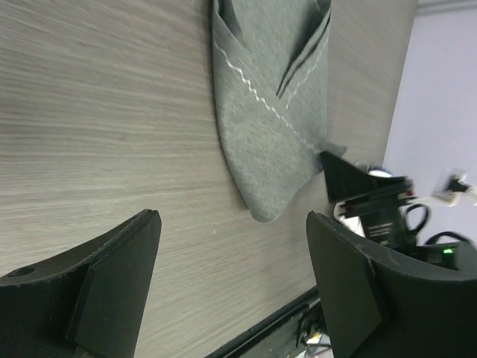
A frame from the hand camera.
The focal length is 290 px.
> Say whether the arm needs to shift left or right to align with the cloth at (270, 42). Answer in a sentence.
The lateral correction needed for the cloth at (270, 42) is to the right.
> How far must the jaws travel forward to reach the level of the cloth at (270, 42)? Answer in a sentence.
In the gripper's forward direction, the gap from the tips to the cloth at (270, 42) measures 0.259 m.
